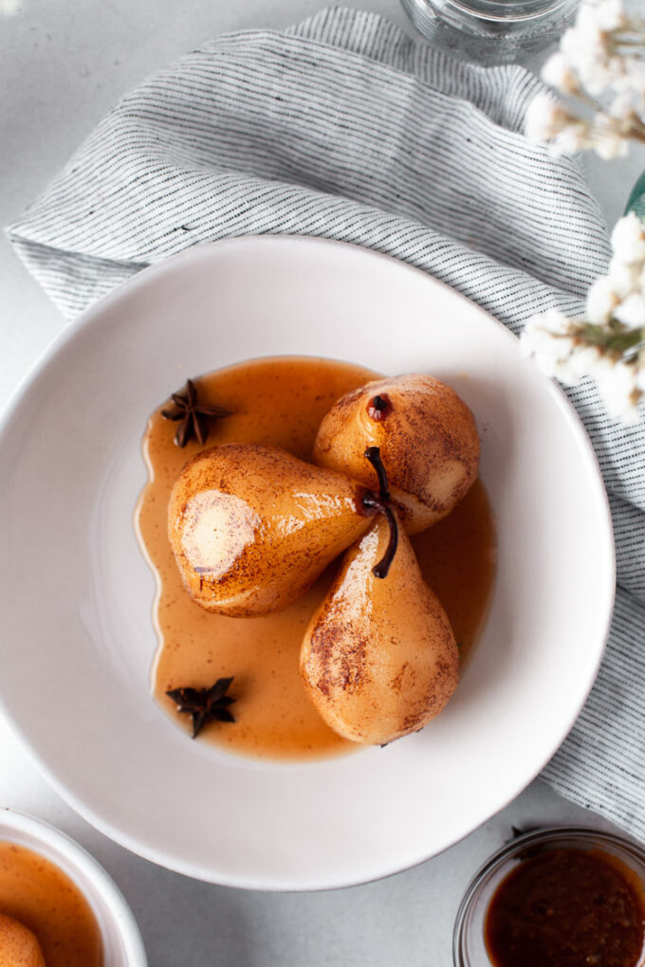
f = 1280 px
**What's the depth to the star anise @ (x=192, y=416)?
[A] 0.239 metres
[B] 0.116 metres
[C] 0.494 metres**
C

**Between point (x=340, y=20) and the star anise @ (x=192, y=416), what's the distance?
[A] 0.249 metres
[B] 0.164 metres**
B

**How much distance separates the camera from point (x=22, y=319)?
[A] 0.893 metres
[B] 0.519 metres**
B

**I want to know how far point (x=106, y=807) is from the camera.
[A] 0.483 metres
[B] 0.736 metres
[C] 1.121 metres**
A

